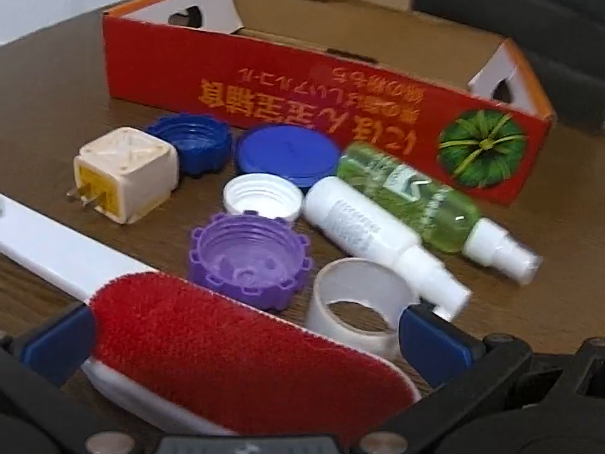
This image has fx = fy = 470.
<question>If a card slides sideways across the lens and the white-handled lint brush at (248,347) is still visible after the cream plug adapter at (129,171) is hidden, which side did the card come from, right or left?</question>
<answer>left</answer>
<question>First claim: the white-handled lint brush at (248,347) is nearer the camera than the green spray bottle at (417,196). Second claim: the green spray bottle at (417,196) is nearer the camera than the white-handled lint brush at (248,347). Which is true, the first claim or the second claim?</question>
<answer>the first claim</answer>
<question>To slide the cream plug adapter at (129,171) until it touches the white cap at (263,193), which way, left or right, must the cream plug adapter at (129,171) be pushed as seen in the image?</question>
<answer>right</answer>
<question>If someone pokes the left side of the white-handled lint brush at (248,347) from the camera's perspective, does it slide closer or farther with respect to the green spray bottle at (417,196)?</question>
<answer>closer</answer>
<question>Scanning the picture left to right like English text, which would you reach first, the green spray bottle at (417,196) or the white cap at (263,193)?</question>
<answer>the white cap</answer>
